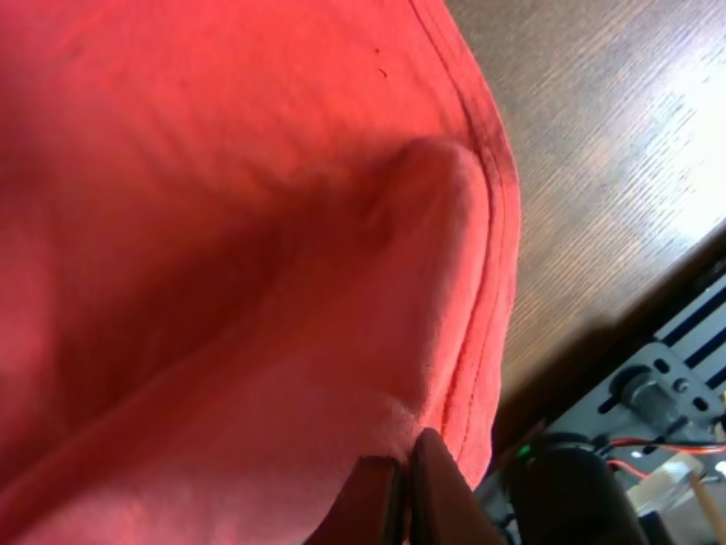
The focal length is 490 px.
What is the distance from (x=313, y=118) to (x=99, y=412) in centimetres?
22.6

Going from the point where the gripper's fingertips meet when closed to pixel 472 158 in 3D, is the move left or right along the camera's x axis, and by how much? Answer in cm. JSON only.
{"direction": "right", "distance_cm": 5.0}

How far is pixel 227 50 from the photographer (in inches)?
10.27

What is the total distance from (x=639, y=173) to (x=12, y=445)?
1.394ft

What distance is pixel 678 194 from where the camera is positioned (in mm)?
257

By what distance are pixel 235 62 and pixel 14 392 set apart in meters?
0.25

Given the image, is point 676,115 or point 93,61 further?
point 93,61

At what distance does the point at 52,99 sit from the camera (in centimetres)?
27.8

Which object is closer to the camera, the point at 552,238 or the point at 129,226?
the point at 552,238

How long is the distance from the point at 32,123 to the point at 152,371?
15.4 centimetres

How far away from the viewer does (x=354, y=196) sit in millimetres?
272

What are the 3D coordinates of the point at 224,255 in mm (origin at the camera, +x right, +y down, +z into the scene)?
(-80, -10, 293)

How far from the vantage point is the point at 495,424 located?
311mm

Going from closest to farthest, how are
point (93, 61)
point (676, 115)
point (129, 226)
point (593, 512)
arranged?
point (593, 512) < point (676, 115) < point (93, 61) < point (129, 226)

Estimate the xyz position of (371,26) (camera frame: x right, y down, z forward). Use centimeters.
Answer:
(0.5, -12.6, 25.1)

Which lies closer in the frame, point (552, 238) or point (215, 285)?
point (552, 238)

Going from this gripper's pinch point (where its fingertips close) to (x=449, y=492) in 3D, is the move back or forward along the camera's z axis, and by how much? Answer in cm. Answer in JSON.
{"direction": "back", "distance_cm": 2.9}

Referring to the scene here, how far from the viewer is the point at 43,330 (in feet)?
1.05

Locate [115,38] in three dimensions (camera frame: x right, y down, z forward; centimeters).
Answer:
(-12.8, -12.2, 26.5)

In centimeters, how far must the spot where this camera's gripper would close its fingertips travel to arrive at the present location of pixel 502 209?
19.1

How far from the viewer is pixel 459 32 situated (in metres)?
0.25

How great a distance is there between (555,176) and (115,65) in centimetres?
24.3

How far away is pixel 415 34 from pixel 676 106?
14.3 cm

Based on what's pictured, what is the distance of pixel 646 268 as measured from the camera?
271 millimetres

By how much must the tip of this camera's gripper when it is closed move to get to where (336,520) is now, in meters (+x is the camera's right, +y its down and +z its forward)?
(-0.011, -0.004, -0.034)

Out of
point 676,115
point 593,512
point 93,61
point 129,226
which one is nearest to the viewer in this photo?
point 593,512

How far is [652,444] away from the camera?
267mm
